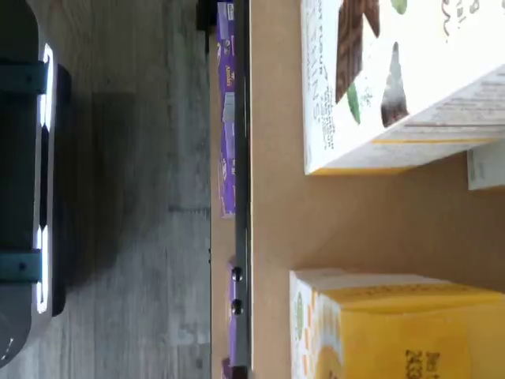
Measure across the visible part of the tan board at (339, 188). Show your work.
True span: about 12.2 cm
Opposite edges: (253, 189), (466, 187)
Span in the image = sqrt((466 - 253)^2 + (189 - 187)^2) = 213 px
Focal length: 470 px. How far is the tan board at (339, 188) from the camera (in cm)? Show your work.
Distance = focal length * true span / span in the image = 470 * 12.2 / 213 = 26.9 cm
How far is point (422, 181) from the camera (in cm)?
26.9
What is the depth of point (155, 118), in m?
0.981
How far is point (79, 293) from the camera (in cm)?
92.8
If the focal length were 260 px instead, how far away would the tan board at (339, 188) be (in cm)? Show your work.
Distance = focal length * true span / span in the image = 260 * 12.2 / 213 = 14.9 cm
